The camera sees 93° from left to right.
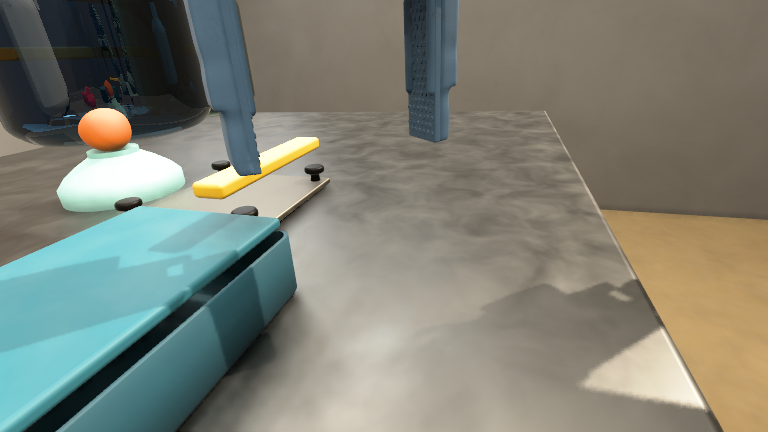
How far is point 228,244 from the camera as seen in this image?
225 millimetres

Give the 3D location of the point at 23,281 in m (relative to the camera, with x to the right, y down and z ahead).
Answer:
(-0.193, 0.035, 0.198)

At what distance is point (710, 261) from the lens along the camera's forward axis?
167.5 cm

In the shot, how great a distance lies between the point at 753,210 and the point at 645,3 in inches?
50.01

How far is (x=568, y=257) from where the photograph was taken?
310 millimetres

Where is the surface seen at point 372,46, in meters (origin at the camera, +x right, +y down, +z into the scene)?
(-0.070, -1.035, 2.251)

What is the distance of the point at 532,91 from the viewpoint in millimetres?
2096

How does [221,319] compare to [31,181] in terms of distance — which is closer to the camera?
[221,319]

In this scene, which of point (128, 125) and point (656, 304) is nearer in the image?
point (128, 125)

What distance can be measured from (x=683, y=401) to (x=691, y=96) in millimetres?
2338

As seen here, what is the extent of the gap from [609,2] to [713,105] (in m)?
0.750

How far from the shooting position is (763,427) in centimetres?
96.2

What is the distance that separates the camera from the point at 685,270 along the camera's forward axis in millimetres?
1621

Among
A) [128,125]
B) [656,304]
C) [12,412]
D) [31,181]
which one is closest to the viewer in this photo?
[12,412]

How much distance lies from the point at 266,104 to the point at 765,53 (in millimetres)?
2782

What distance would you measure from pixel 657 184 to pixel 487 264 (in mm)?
2332

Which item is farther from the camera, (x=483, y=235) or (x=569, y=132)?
(x=569, y=132)

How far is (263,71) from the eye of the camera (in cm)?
252.6

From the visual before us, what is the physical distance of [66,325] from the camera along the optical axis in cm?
16.2

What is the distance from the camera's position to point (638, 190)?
214.2 cm

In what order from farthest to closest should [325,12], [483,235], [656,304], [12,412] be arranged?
1. [325,12]
2. [656,304]
3. [483,235]
4. [12,412]

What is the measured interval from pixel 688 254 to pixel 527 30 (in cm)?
137.5

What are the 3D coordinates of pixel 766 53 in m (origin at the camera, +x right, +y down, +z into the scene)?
(1.808, -0.768, 1.743)
